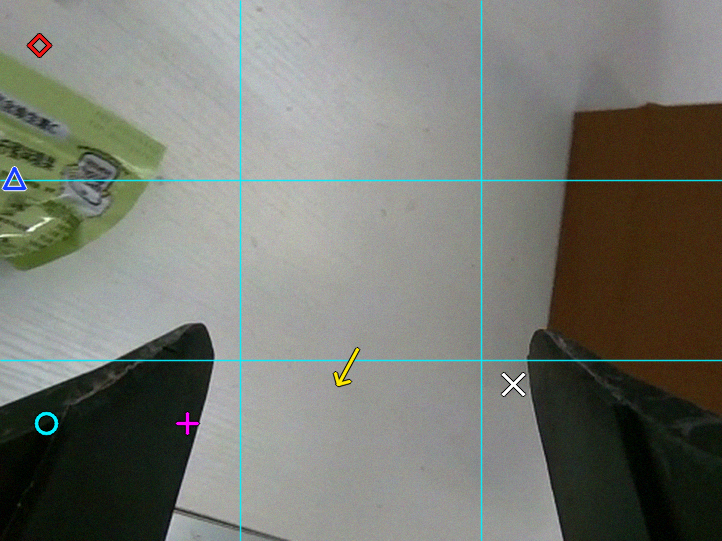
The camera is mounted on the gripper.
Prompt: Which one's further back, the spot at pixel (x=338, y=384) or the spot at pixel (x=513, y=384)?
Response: Given the spot at pixel (x=338, y=384) and the spot at pixel (x=513, y=384), the farther one from the lens is the spot at pixel (x=513, y=384).

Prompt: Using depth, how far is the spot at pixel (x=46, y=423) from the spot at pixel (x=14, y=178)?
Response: The estimated distance from the spot at pixel (x=14, y=178) to the spot at pixel (x=46, y=423) is 16.9 cm.

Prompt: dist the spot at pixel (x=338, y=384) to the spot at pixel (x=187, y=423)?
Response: The vector from the spot at pixel (x=338, y=384) to the spot at pixel (x=187, y=423) has a length of 20.7 cm.

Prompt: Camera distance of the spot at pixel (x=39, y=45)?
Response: The estimated depth of the spot at pixel (x=39, y=45) from the camera is 23.1 cm.

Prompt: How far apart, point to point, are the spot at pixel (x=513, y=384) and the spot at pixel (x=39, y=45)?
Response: The Euclidean distance from the spot at pixel (x=513, y=384) to the spot at pixel (x=39, y=45) measures 35.0 cm.

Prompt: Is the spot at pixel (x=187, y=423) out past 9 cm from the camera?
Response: yes

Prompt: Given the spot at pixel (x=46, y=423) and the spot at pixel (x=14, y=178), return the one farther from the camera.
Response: Between the spot at pixel (x=14, y=178) and the spot at pixel (x=46, y=423), the one that lies farther from the camera is the spot at pixel (x=14, y=178).

